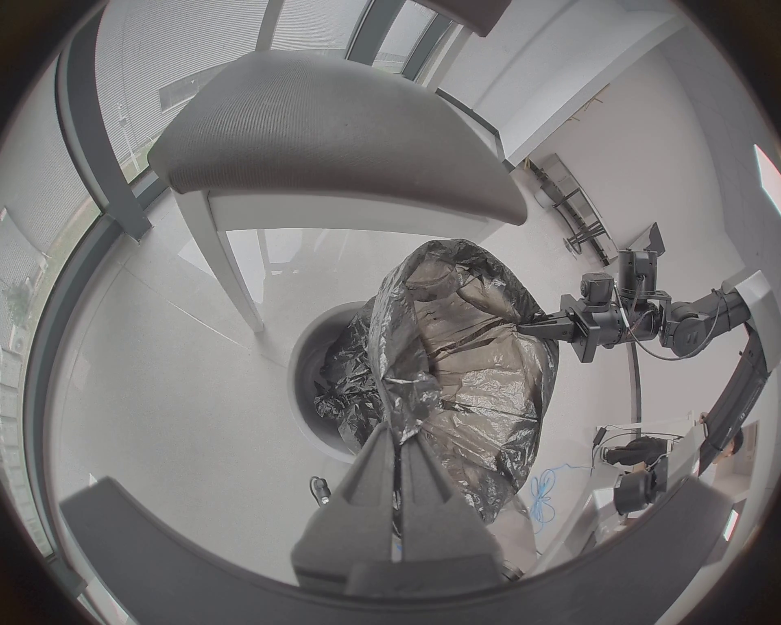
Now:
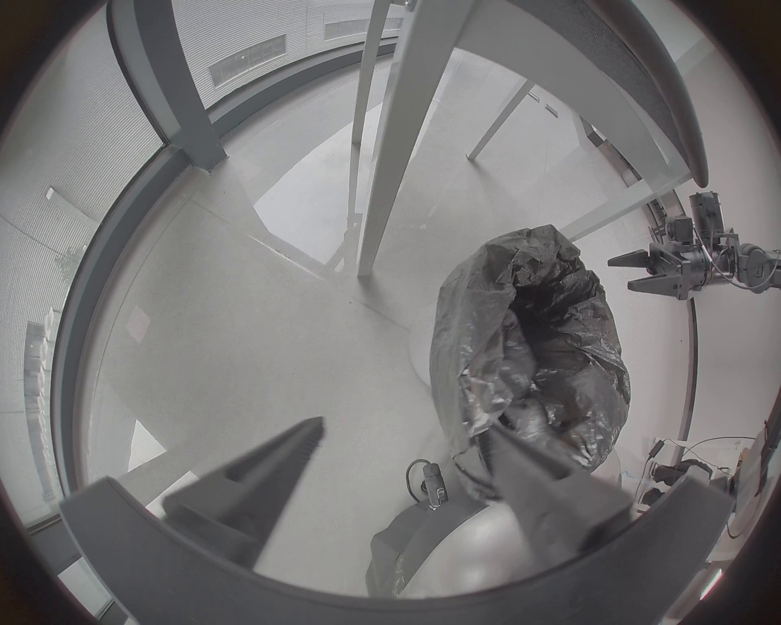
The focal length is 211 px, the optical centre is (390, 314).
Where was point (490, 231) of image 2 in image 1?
[375, 278]
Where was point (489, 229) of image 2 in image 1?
[373, 277]
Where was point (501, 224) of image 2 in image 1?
[387, 270]
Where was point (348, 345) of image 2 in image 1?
[250, 389]
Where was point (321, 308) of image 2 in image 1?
[227, 361]
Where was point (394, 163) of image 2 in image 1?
[230, 278]
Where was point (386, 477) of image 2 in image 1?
[296, 495]
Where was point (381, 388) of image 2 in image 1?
[279, 422]
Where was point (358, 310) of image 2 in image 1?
[256, 361]
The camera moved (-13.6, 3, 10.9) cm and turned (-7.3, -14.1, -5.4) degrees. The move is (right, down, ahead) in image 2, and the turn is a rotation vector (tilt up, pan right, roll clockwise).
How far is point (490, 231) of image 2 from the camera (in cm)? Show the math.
In image 1: (375, 278)
Lens distortion: too large to triangulate
Depth by eye ≈ 48.4 cm
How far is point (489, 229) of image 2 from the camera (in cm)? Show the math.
In image 1: (373, 277)
Lens distortion: too large to triangulate
Depth by eye ≈ 48.4 cm
